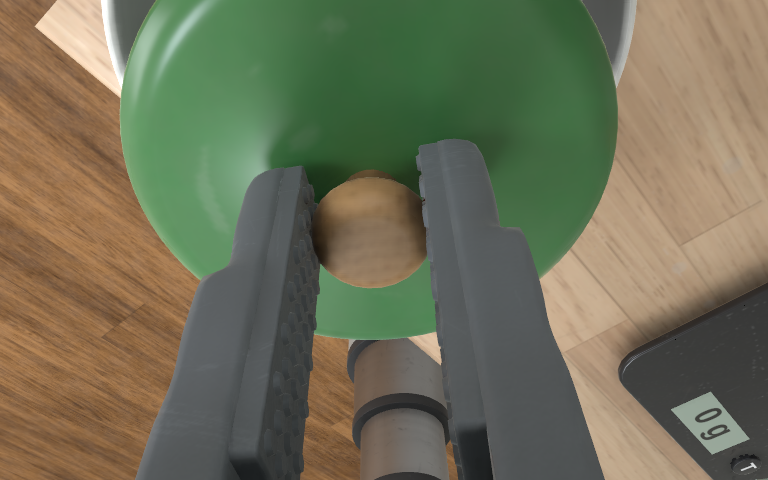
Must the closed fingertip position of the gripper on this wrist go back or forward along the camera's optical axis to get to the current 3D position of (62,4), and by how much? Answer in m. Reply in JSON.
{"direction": "forward", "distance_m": 0.105}

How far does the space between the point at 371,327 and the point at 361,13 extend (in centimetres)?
7.3

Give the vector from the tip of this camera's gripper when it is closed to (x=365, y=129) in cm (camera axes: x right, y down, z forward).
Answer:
(0.0, 0.1, -2.0)

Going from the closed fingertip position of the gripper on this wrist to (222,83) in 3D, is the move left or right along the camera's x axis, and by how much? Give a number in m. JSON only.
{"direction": "left", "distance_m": 0.025}

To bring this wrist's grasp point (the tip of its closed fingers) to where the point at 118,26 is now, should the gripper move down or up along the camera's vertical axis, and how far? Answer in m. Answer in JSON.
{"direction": "up", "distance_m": 0.039}

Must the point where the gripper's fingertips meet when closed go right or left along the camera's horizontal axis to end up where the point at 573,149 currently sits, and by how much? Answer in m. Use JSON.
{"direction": "right", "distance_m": 0.040}

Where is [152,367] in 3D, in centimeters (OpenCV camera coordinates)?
(-62.3, 34.3, 170.3)

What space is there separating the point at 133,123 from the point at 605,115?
8.9 centimetres

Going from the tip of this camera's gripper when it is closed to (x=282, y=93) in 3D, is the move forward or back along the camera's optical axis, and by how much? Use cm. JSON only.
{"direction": "back", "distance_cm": 2.3}

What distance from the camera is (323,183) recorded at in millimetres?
120

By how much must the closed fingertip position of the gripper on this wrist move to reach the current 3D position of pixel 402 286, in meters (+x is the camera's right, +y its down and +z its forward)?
(0.007, 0.031, 0.005)

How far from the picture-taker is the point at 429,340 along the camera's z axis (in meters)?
0.353

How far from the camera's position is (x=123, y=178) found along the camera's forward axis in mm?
1341

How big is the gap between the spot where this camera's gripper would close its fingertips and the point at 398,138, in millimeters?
20

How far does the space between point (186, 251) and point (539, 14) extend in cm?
8.4

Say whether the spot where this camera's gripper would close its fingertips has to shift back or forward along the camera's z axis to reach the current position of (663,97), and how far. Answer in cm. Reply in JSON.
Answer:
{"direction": "forward", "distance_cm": 13.3}

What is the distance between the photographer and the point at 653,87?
264mm

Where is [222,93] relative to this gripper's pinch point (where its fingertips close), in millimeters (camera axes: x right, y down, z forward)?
(-25, -5, -22)

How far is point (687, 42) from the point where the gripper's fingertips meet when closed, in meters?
0.182

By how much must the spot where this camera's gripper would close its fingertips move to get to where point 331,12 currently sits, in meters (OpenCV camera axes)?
(-0.005, -0.017, -0.030)
